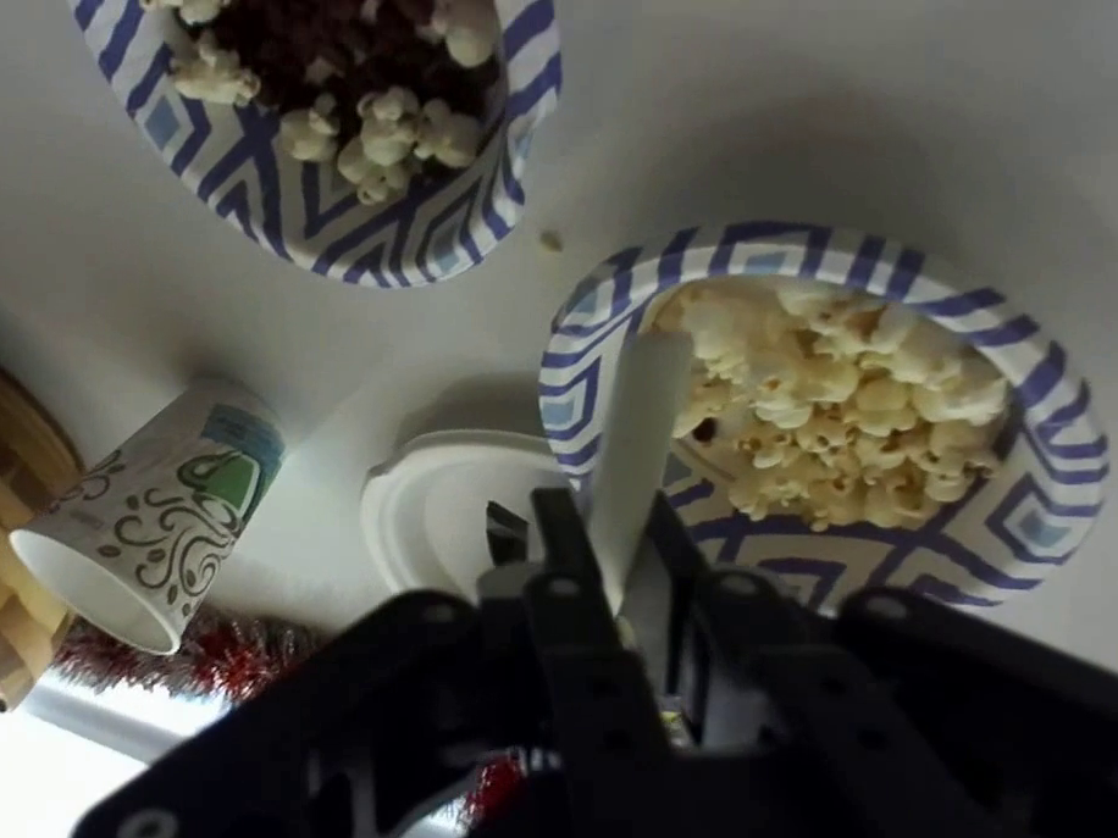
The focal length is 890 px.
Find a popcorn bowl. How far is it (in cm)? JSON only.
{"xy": [1042, 519], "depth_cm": 24.1}
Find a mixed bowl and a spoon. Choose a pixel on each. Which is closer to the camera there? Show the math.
Mixed bowl: pixel (419, 243), depth ≈ 27.4 cm
Spoon: pixel (641, 440), depth ≈ 14.9 cm
Compare the depths: 14.9 < 27.4
Closer: spoon
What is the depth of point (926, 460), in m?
0.271
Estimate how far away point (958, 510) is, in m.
0.274
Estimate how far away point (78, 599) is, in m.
0.438
